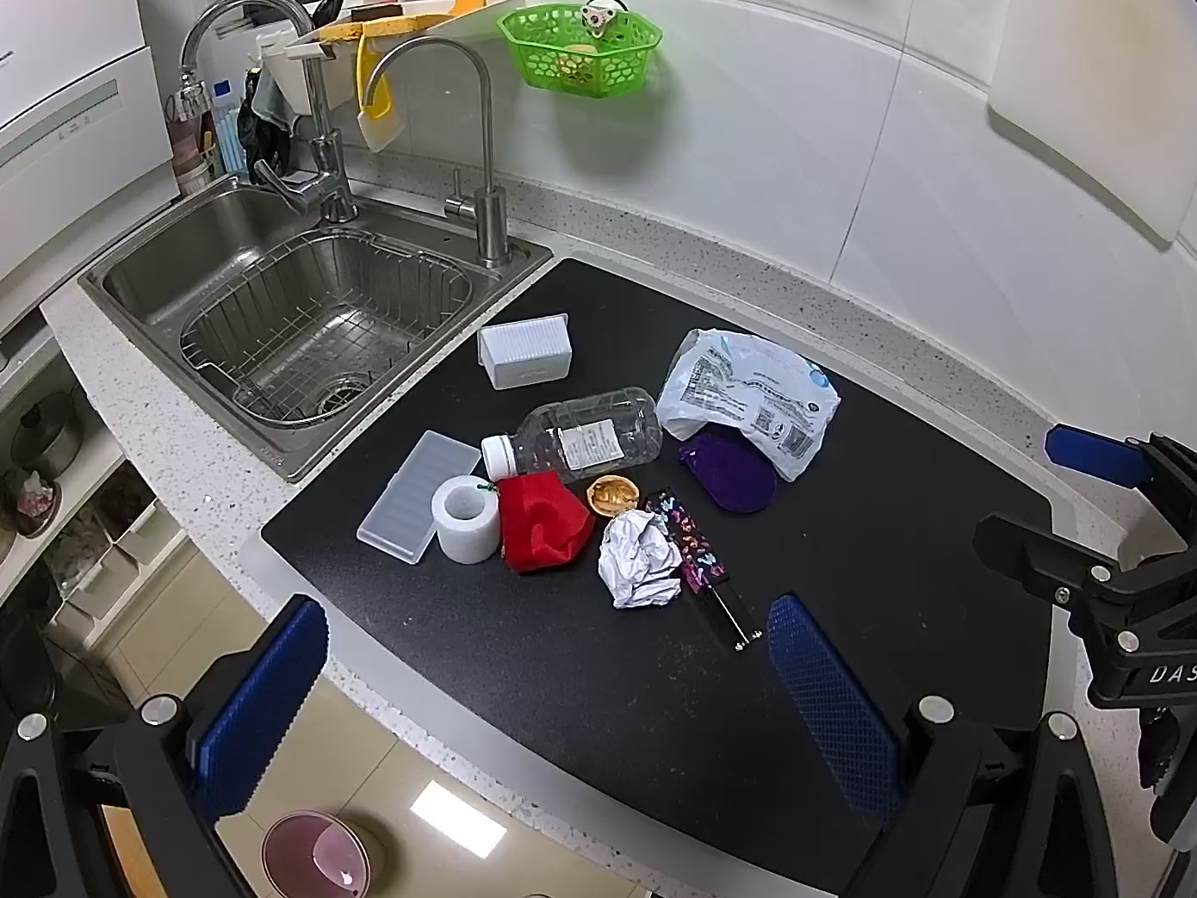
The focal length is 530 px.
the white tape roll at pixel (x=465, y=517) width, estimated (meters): 0.041
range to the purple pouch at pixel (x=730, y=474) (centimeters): 39.5
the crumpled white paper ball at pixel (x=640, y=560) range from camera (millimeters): 319
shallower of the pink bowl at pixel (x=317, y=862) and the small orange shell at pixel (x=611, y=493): small orange shell
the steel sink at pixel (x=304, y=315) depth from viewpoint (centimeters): 69.2
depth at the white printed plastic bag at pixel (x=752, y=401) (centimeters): 38.2
